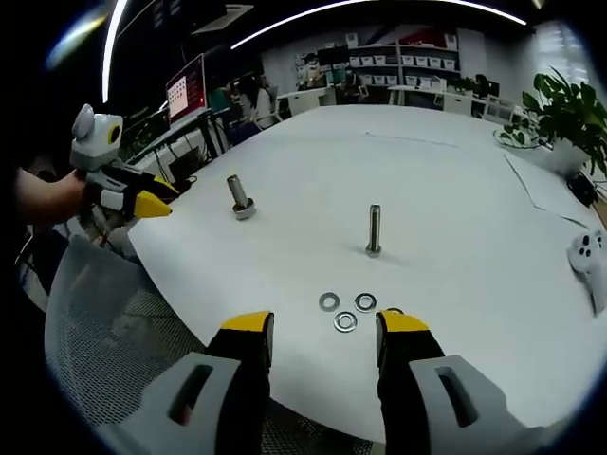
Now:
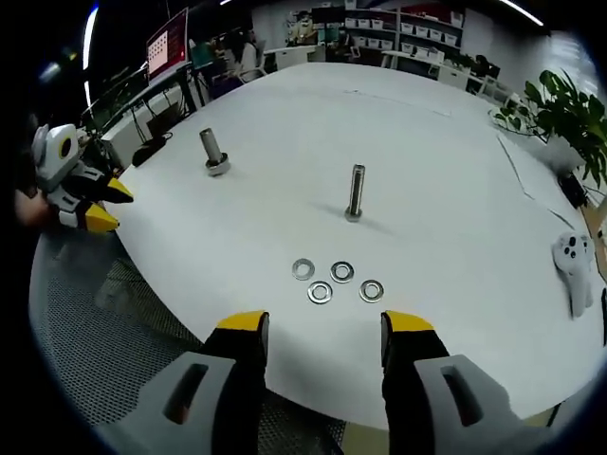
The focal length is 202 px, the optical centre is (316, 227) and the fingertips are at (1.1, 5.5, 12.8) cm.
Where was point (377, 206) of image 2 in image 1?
[395, 239]
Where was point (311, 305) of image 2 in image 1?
[337, 333]
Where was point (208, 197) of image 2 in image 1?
[235, 239]
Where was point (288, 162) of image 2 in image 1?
[309, 206]
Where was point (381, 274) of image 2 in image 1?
[402, 302]
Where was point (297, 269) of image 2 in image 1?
[323, 302]
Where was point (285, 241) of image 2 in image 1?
[311, 277]
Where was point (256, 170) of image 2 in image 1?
[280, 214]
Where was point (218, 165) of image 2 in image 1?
[245, 209]
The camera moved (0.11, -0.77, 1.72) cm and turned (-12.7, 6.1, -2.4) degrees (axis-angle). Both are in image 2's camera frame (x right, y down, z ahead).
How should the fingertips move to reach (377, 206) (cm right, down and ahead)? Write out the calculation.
In image 1: (395, 239)
Lens distortion: small
Corrected for the turn = (395, 239) rotated by (12.7, -6.1, 2.4) degrees = (372, 197)
Disparity in y = 197 - 206 = -9 px, too small to triangulate
Depth by eye ≈ 20.4 cm
Right of the camera ≈ 6.5 cm
Down from the camera ≈ -2.2 cm
From the fingertips = (right, down, depth) - fingertips = (6.5, -2.2, 20.4) - (1.1, 5.5, 12.8) = (5.4, -7.7, 7.6) cm
Between the fingers? no
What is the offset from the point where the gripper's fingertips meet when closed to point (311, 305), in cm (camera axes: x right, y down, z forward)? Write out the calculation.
In image 1: (337, 333)
Lens distortion: too large to triangulate
Depth by eye ≈ 14.9 cm
Right of the camera ≈ -0.4 cm
Down from the camera ≈ 6.2 cm
From the fingertips = (right, down, depth) - fingertips = (-0.4, 6.2, 14.9) - (1.1, 5.5, 12.8) = (-1.5, 0.7, 2.1) cm
Between the fingers? no
